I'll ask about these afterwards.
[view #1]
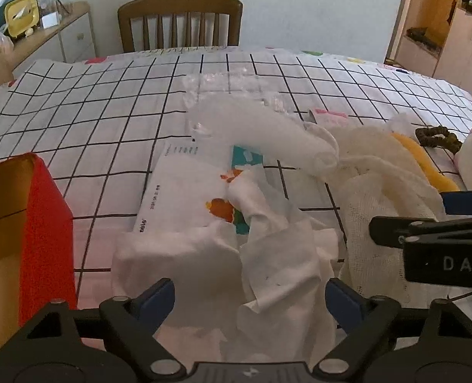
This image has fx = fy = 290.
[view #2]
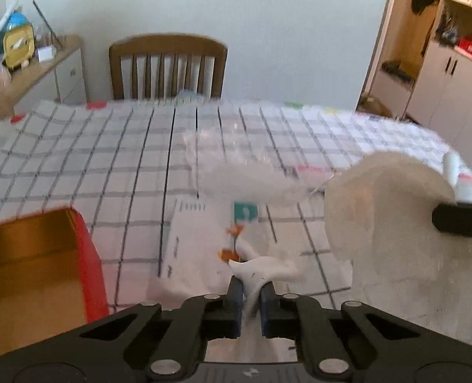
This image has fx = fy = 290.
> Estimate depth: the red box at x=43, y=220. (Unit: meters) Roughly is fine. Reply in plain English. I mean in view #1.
Estimated at 0.15 m.
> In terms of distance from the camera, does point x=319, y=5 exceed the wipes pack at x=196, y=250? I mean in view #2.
yes
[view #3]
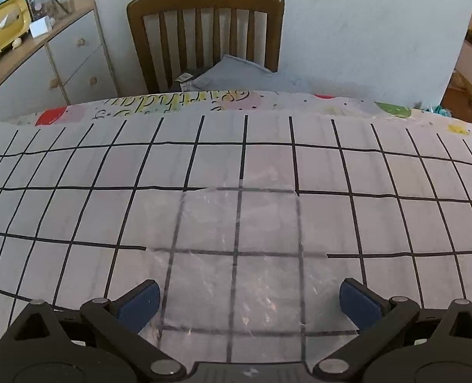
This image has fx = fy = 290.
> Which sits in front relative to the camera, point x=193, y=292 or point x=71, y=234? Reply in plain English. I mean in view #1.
Point x=193, y=292.
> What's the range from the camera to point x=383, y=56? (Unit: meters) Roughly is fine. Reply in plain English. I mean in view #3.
Depth: 0.83 m.
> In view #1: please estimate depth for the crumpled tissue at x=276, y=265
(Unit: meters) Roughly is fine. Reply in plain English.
About 0.15 m from the camera.
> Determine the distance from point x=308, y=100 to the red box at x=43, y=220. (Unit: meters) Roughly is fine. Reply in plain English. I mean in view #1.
Around 0.31 m.
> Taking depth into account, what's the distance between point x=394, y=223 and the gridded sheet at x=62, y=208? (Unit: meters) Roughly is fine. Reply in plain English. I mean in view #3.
0.24 m or so.
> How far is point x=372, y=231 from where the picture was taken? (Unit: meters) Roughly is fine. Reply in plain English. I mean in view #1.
Its depth is about 0.17 m.
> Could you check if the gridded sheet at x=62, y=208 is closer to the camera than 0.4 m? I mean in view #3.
yes
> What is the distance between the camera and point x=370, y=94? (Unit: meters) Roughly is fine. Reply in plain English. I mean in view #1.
Somewhere near 0.37 m.
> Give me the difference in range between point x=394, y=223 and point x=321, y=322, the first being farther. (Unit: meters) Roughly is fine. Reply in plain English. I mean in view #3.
That's about 0.04 m.
